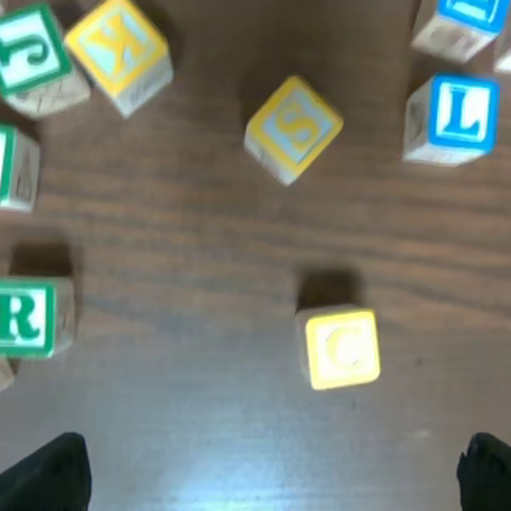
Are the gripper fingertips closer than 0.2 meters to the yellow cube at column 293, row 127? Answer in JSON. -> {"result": true}
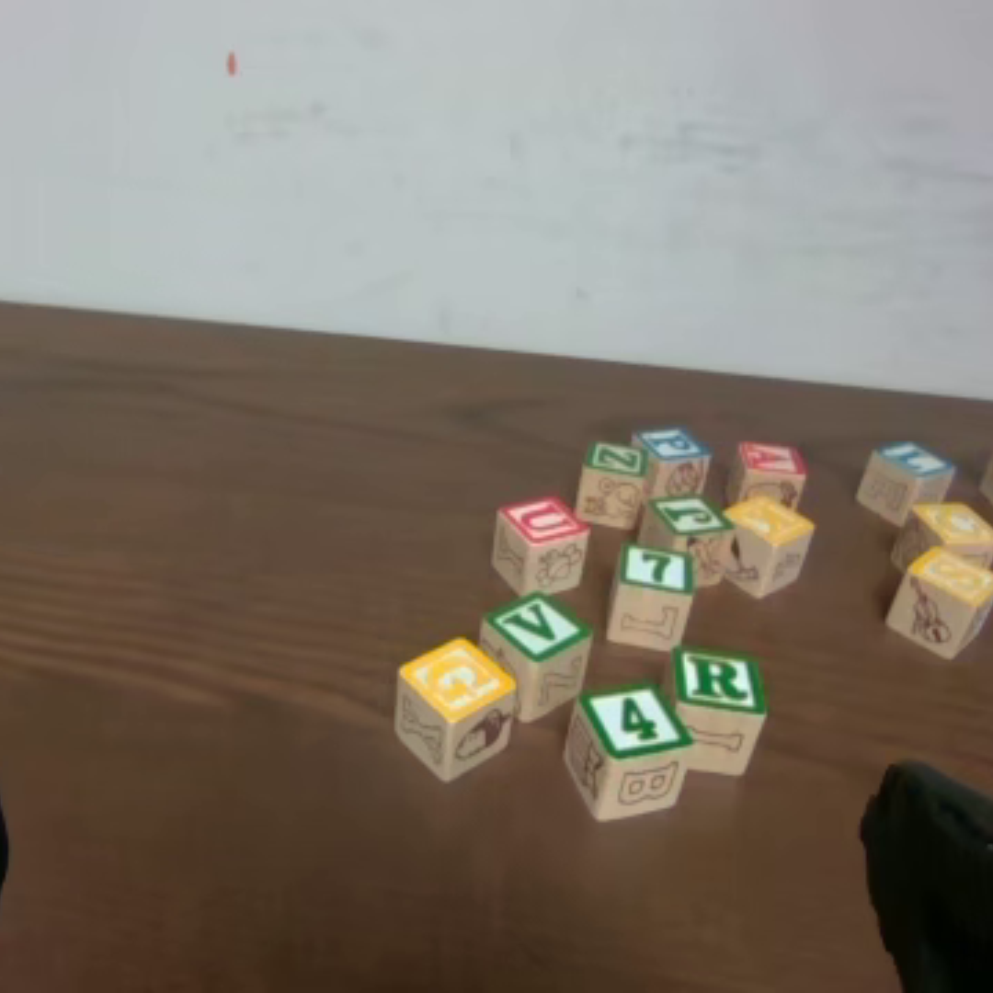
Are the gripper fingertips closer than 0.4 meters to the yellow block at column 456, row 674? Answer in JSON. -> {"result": true}
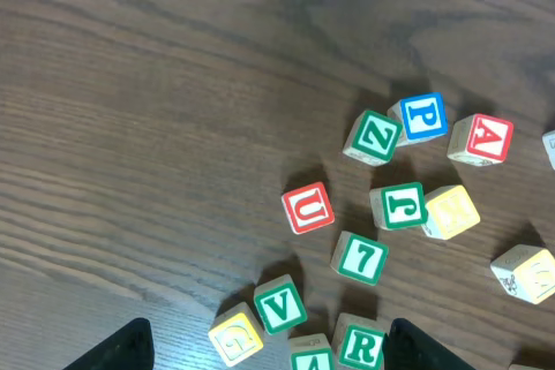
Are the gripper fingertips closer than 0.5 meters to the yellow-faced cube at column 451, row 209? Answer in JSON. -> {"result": true}
